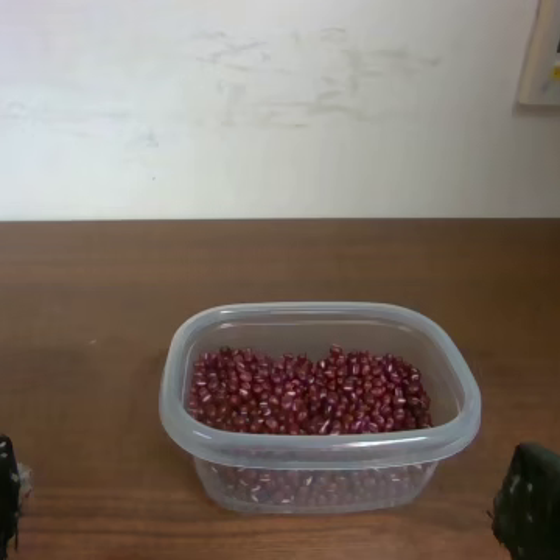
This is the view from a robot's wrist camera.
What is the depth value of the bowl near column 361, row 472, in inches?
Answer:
9.6 inches
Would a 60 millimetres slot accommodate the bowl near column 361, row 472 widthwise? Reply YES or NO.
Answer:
NO
